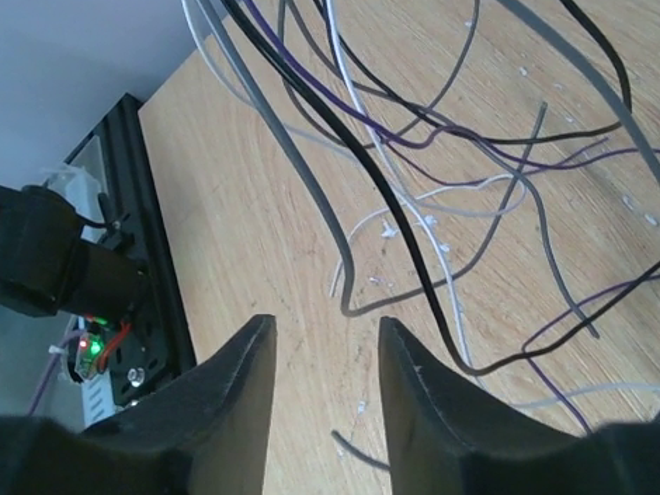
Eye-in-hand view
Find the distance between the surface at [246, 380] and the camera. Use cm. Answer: about 9.8 centimeters
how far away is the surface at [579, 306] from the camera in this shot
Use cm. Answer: about 27.0 centimeters
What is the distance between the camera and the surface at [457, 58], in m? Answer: about 0.385 meters
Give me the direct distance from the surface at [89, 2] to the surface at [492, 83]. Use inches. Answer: about 19.3 inches
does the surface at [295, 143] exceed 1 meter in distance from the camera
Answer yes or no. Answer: no
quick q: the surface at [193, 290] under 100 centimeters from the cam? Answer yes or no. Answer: yes
